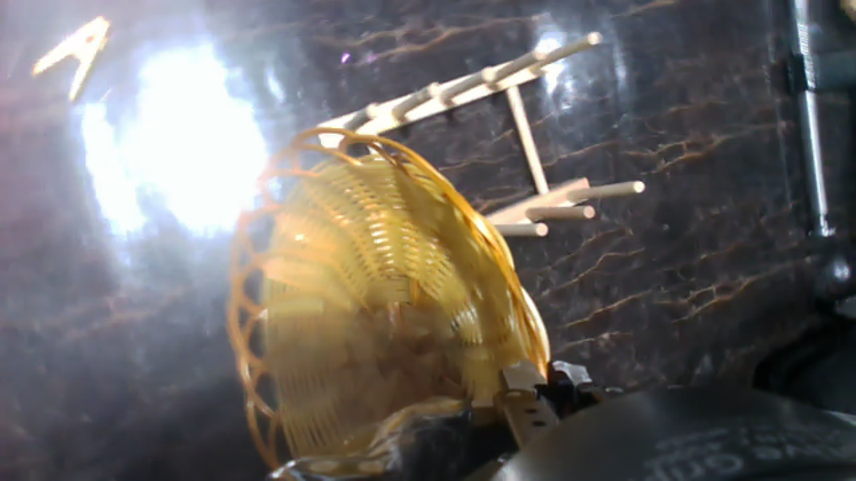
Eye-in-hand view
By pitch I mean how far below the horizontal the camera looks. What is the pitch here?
72 degrees
